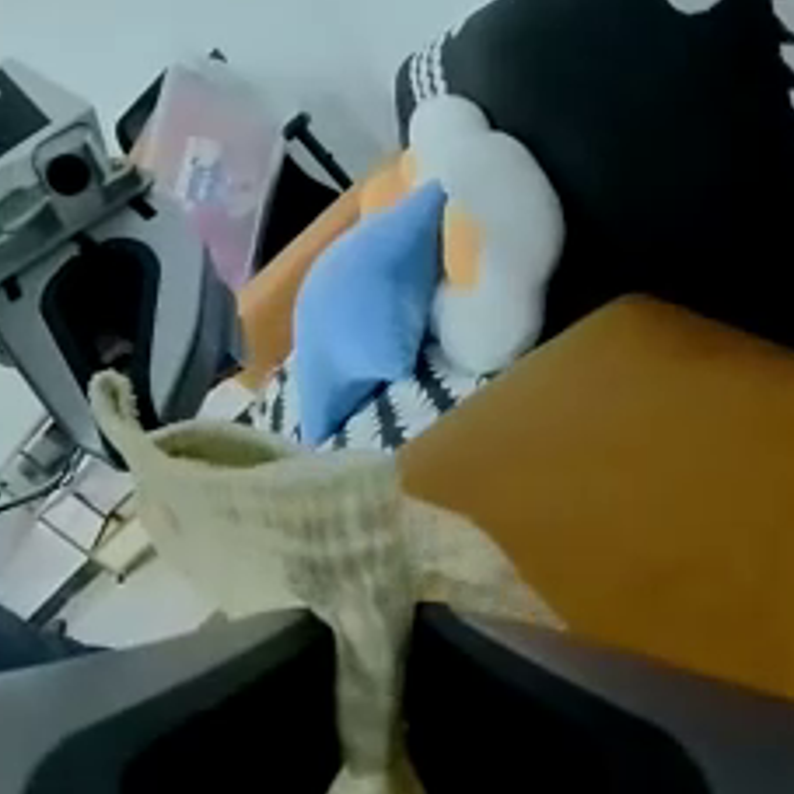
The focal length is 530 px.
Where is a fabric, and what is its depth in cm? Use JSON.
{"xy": [369, 295], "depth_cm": 60.4}
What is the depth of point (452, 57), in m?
0.552
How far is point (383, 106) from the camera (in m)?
1.597
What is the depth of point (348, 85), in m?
1.542
